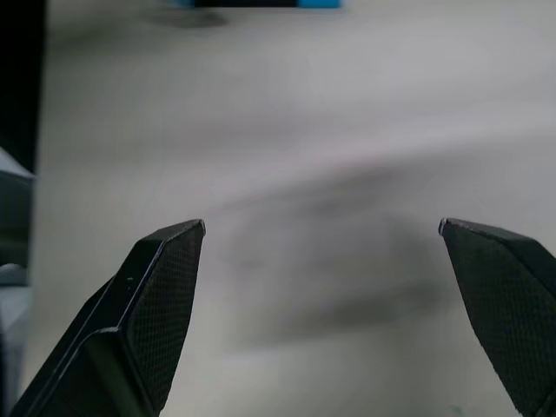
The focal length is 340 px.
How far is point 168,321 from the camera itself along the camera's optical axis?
0.07 m

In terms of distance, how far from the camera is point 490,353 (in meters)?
0.08

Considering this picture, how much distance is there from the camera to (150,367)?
6.5 centimetres

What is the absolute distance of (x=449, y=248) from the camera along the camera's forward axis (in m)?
0.10

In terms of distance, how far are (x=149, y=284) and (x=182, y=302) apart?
0.02m

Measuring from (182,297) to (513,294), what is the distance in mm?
73

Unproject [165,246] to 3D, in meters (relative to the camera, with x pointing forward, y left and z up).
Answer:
(0.074, 0.023, -0.008)

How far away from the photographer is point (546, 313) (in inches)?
2.42

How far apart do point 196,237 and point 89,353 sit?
4.5 centimetres

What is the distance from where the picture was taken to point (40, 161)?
0.21 m

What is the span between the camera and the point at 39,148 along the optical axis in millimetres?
217

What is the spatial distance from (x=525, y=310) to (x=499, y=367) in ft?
0.06

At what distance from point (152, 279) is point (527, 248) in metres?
0.08

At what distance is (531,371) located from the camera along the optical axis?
6.5 cm

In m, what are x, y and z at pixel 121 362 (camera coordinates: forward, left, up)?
(0.059, 0.026, -0.027)

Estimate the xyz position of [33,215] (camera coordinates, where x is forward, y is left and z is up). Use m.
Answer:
(0.192, 0.136, -0.004)

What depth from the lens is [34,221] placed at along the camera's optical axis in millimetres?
190
